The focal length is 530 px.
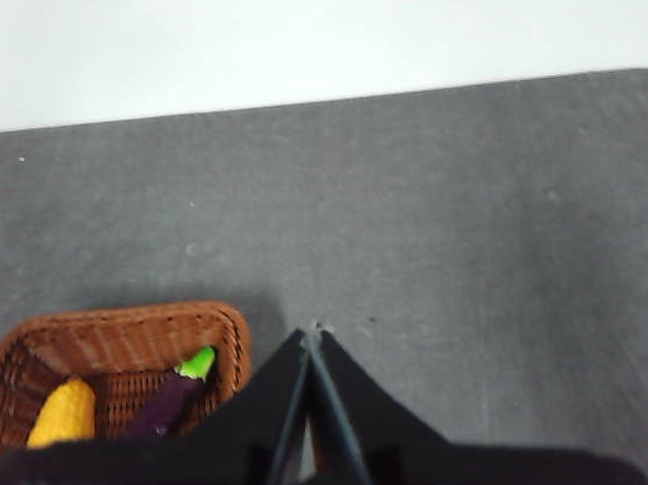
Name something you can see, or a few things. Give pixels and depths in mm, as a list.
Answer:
- basket (108, 338): 416 mm
- purple eggplant (172, 396): 391 mm
- small yellow vegetable (64, 411): 386 mm

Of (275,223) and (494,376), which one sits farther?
(275,223)

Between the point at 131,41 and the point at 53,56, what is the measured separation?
8.6cm

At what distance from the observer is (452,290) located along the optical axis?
47.1 centimetres

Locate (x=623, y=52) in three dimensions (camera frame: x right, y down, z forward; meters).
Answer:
(0.322, -0.205, 0.575)

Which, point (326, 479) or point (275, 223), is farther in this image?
point (275, 223)

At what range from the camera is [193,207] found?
1.777 ft

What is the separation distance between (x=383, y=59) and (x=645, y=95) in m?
0.287

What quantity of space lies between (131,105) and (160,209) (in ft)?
0.485

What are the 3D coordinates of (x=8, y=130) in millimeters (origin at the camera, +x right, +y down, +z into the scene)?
(-371, -132, 621)

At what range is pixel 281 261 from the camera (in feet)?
1.638

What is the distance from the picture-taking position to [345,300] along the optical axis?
0.473m

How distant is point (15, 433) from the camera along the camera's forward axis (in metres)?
0.381

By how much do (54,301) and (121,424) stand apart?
147 mm

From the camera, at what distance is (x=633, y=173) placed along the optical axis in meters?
0.527

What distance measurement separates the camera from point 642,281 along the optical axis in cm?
46.3

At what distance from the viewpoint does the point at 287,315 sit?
46.9 cm

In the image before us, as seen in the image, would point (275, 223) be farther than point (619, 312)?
Yes
